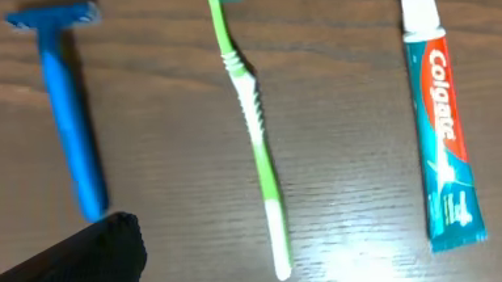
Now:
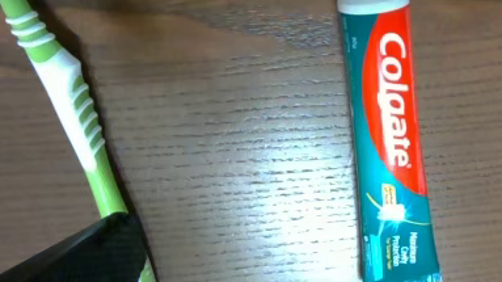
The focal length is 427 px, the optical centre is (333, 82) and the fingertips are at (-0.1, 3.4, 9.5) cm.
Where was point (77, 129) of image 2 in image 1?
[254, 117]
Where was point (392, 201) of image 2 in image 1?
[445, 164]
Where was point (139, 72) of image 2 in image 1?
[285, 86]
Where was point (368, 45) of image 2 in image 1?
[423, 58]
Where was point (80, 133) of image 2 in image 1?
[255, 120]
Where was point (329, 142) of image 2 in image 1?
[399, 130]
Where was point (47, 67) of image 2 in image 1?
[241, 80]
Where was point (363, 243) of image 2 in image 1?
[427, 201]
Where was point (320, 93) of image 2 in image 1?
[392, 97]
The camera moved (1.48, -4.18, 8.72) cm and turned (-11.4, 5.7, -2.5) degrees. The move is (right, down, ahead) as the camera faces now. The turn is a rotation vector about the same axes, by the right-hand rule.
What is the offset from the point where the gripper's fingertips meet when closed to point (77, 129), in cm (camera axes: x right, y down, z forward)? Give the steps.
In image 1: (254, 117)
Lens distortion: small
Corrected for the turn = (254, 117) rotated by (11.4, -5.7, 2.5) degrees = (209, 27)
Parallax in x = 209 - 77 = 132 px
Pixels from centre = 209 - 333 = -124 px
Depth = (focal length × move right - pixels from centre × move ahead) / parallax = (427 × 1.48 - (-124) × 8.72) / 132 = (631.96 - (-1081.28)) / 132 = 1713.24 / 132 = 13.0 cm
Right of the camera = (x - centre x) × depth / focal length = (77 - 333) × 13.0 / 427 = -7.8 cm
Down from the camera = (y - centre y) × depth / focal length = (129 - 82) × 13.0 / 427 = 1.4 cm
From the fingertips = (right, down, depth) - fingertips = (-7.8, 1.4, 13.0) - (-0.1, 3.4, 9.5) = (-7.7, -2.0, 3.5) cm
Is that point where the fingertips would close? no
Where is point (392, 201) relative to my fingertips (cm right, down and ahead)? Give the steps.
In image 1: (445, 164)
Lens distortion: small
Corrected for the turn = (445, 164) rotated by (11.4, -5.7, 2.5) degrees = (397, 81)
Parallax in y = 81 - 201 = -120 px
Pixels from centre = 81 - 82 = -1 px
Depth = (focal length × move down - pixels from centre × move ahead) / parallax = (427 × (-4.18) - (-1) × 8.72) / (-120) = (-1784.86 - (-8.72)) / (-120) = -1776.14 / (-120) = 14.8 cm
Right of the camera = (x - centre x) × depth / focal length = (392 - 333) × 14.8 / 427 = 2.0 cm
Down from the camera = (y - centre y) × depth / focal length = (201 - 82) × 14.8 / 427 = 4.1 cm
From the fingertips = (right, down, depth) - fingertips = (2.0, 4.1, 14.8) - (-0.1, 3.4, 9.5) = (2.1, 0.7, 5.3) cm
Is that point where the fingertips would close? no
